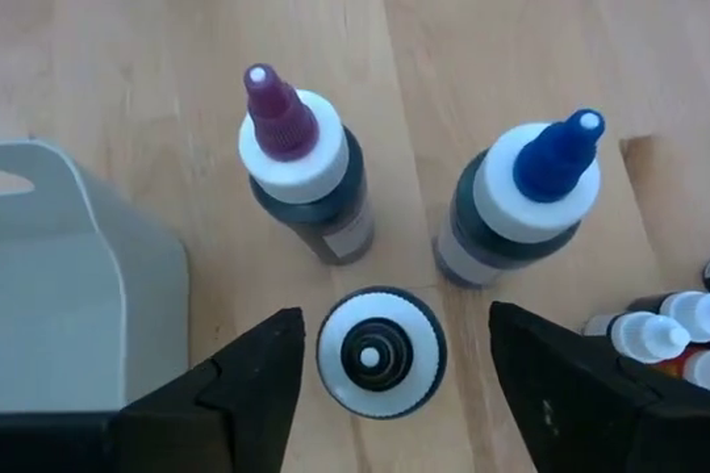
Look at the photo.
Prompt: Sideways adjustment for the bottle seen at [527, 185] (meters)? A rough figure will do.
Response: right: 0.03

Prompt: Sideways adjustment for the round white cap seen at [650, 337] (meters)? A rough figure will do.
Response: right: 0.09

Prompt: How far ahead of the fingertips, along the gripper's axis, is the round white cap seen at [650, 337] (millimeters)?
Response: 24

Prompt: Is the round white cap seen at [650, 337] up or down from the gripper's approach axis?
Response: down

